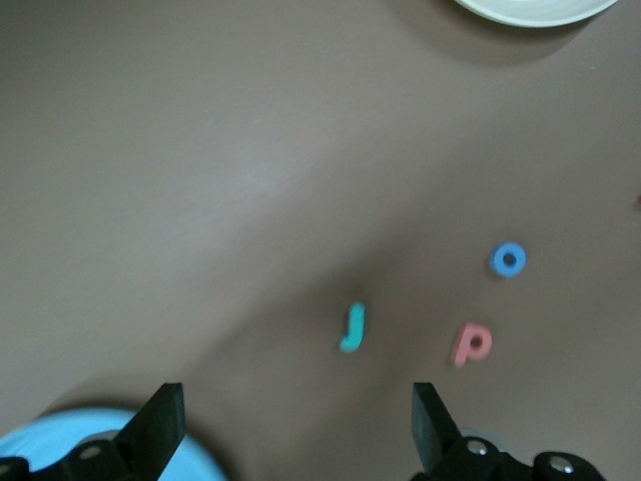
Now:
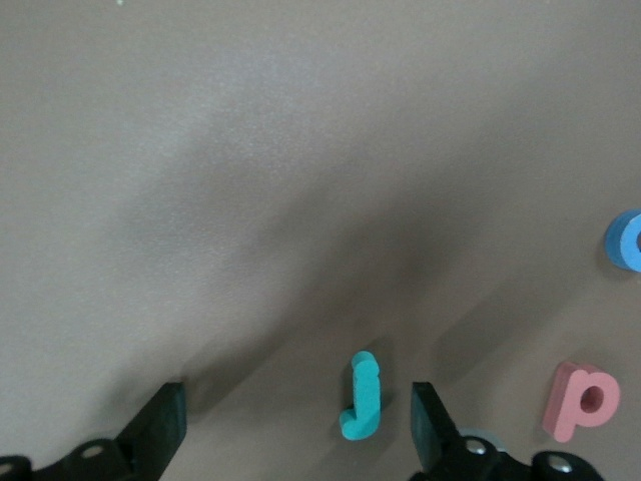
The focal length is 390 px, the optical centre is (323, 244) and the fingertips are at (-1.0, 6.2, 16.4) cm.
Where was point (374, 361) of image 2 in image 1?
[361, 309]
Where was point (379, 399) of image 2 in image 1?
[362, 330]
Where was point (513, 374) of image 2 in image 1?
[435, 326]
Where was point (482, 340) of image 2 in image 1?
[419, 305]
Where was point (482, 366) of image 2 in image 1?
[419, 320]
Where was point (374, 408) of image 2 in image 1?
[359, 335]
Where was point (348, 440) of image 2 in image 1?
[342, 352]
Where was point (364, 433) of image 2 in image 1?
[352, 349]
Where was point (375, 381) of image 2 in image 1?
[361, 319]
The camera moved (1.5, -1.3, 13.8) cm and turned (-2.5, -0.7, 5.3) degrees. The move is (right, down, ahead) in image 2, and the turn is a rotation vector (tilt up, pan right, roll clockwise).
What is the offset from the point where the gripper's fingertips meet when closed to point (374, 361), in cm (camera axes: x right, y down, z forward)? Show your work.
In image 1: (361, 309)
Lens distortion: small
Without the rotation = (361, 309) rotated by (2.5, 0.7, -5.3) degrees = (371, 288)
Disparity in y = 288 − 361 = -73 px
Pixels from centre = 288 − 244 = 44 px
Depth = (focal length × move down − pixels from centre × move ahead) ÷ disparity = (390 × (-1.3) − 44 × 13.8) ÷ (-73) = (-507 − 607.2) ÷ (-73) = -1114.2 ÷ (-73) = 15.3 cm
Right of the camera = (x − centre x) × depth ÷ focal length = (374 − 323) × 15.3 ÷ 390 = 2.0 cm
Down from the camera = (y − centre y) × depth ÷ focal length = (361 − 244) × 15.3 ÷ 390 = 4.6 cm
Offset = (right, down, depth) − fingertips = (2.0, 4.6, 15.3) − (-1.0, 6.2, 16.4) = (3.0, -1.6, -1.1) cm
Between the fingers? maybe
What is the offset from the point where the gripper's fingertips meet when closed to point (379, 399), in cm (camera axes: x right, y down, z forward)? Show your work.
In image 1: (362, 330)
Lens distortion: small
Without the rotation = (362, 330) rotated by (2.5, 0.7, -5.3) degrees = (373, 308)
Disparity in y = 308 − 399 = -91 px
Pixels from centre = 308 − 244 = 64 px
Depth = (focal length × move down − pixels from centre × move ahead) ÷ disparity = (390 × (-1.3) − 64 × 13.8) ÷ (-91) = (-507 − 883.2) ÷ (-91) = -1390.2 ÷ (-91) = 15.3 cm
Right of the camera = (x − centre x) × depth ÷ focal length = (379 − 323) × 15.3 ÷ 390 = 2.2 cm
Down from the camera = (y − centre y) × depth ÷ focal length = (399 − 244) × 15.3 ÷ 390 = 6.1 cm
Offset = (right, down, depth) − fingertips = (2.2, 6.1, 15.3) − (-1.0, 6.2, 16.4) = (3.2, -0.1, -1.1) cm
Between the fingers? maybe
